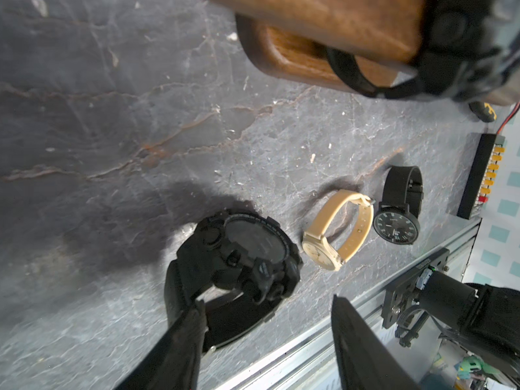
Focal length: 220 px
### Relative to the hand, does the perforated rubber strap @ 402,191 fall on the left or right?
Right!

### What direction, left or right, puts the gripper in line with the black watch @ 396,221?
Pretty sure it's right.

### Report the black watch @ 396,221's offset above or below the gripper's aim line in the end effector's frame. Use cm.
Move the gripper 3.3 cm down.

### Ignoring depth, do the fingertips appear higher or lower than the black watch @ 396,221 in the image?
The fingertips are lower in the image.

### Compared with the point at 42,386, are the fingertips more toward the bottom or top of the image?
The fingertips are nearer the top of the image than the point at 42,386.

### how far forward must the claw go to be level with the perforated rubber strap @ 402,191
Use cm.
Looks like 11.9 cm.

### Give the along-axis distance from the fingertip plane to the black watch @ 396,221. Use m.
Estimated 0.111 m.

